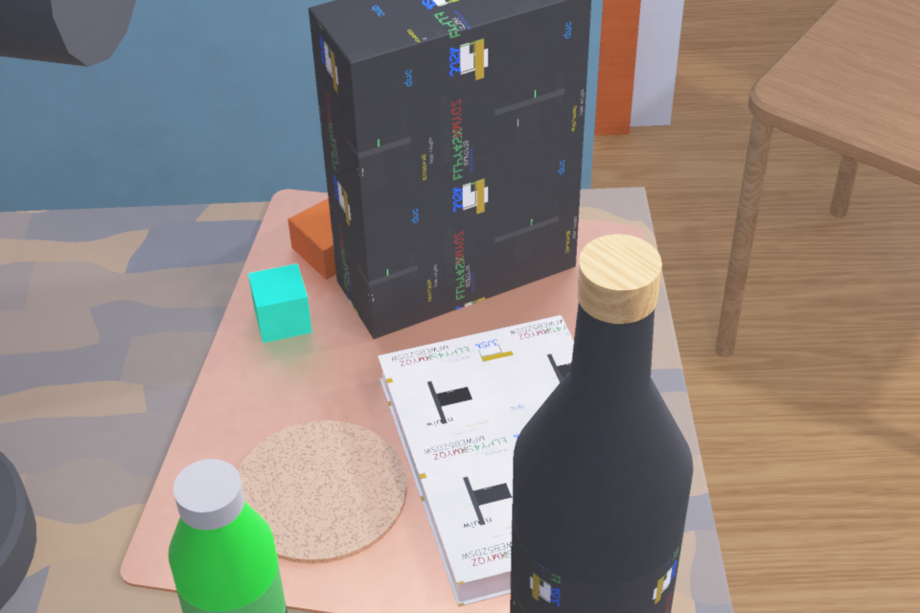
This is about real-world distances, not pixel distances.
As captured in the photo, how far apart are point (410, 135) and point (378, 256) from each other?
87 millimetres

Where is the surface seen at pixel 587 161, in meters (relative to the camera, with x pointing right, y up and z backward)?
(0.128, 0.145, -1.419)

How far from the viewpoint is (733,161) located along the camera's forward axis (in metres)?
2.40

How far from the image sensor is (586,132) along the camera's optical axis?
1393 millimetres

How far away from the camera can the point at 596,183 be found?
2368 mm

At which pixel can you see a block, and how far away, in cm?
(280, 303), 88.9 cm

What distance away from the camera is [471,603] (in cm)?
76.8

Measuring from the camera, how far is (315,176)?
141.8 centimetres

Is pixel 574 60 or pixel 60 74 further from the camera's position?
pixel 60 74

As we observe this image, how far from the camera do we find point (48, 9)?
24.72 inches

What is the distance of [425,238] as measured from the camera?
0.87 m

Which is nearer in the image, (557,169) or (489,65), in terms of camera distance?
(489,65)

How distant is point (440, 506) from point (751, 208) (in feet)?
3.89

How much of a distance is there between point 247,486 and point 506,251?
0.740 ft

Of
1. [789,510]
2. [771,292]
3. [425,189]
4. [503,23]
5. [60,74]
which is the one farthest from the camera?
[771,292]

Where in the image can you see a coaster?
(324,489)

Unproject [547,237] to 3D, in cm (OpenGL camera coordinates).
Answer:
(5.7, 4.5, -92.1)

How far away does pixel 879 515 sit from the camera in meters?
1.88

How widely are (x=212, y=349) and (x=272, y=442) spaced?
0.306ft
